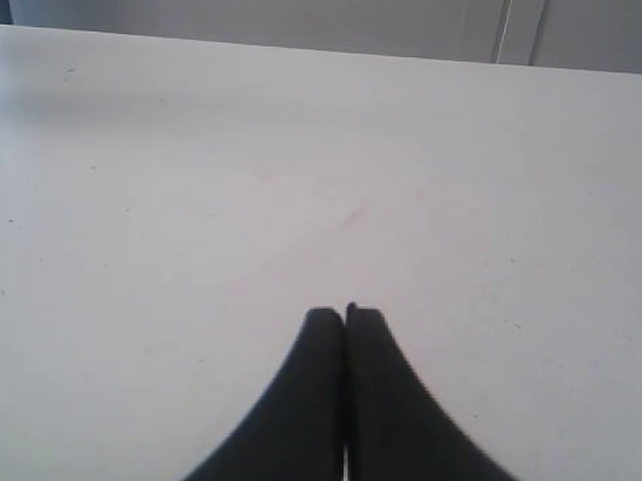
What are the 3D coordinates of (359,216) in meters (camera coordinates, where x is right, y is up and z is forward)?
(0.026, 0.016, 0.451)

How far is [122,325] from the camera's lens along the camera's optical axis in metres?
0.347

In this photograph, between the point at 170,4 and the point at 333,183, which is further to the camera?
the point at 170,4

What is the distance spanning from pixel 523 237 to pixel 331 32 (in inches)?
24.07

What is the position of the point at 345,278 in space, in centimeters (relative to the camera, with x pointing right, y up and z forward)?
(1.4, -2.2, 39.4)

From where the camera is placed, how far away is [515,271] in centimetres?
41.3

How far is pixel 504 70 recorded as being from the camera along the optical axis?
28.65 inches

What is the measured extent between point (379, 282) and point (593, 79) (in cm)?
46.9

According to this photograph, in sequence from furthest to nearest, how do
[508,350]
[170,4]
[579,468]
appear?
[170,4] → [508,350] → [579,468]

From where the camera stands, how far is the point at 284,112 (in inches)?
23.01

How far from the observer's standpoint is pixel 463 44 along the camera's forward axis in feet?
3.165

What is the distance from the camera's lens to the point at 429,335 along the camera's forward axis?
1.180 ft

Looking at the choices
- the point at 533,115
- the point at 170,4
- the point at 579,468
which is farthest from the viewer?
the point at 170,4

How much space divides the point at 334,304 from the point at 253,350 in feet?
0.184

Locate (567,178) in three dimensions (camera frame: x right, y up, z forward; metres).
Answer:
(0.192, 0.049, 0.521)

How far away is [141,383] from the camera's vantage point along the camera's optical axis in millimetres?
317

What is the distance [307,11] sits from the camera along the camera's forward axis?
0.946 metres

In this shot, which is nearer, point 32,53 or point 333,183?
point 333,183

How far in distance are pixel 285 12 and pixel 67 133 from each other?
514 millimetres

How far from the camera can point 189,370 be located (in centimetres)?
32.6

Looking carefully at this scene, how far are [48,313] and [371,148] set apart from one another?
0.282 m

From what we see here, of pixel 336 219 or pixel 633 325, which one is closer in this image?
pixel 633 325

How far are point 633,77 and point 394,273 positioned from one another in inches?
19.84
